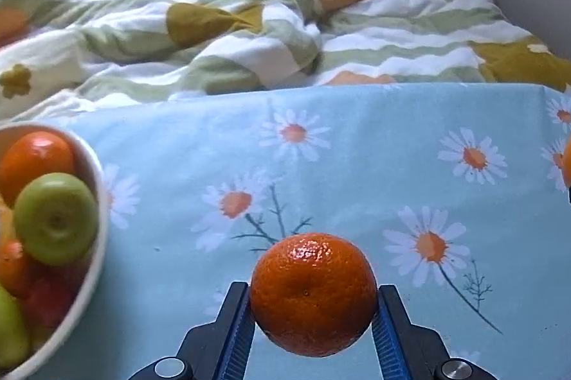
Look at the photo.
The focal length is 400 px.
- Tell me the width of the small dark-orange mandarin near 312,293 in the real world.
1. 1.7 centimeters
2. 3.5 centimeters
- 2
- depth from camera for the daisy tablecloth near 350,161
1. 19.6 centimeters
2. 29.0 centimeters
- 2
